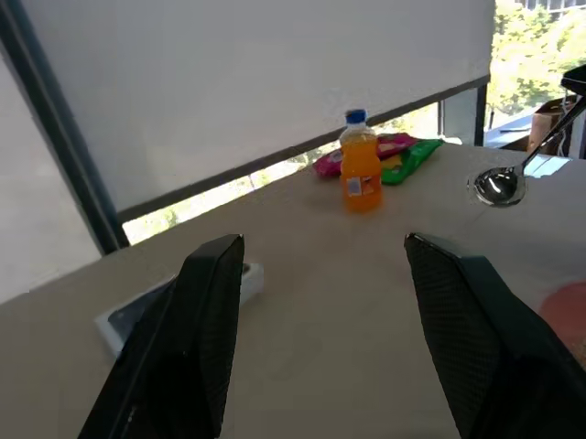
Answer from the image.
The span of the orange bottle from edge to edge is 5.8 cm.
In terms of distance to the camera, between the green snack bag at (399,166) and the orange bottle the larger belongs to the green snack bag.
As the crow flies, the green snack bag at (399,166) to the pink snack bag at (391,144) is 8.8 cm.
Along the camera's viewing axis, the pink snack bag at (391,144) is 75.9 cm out.
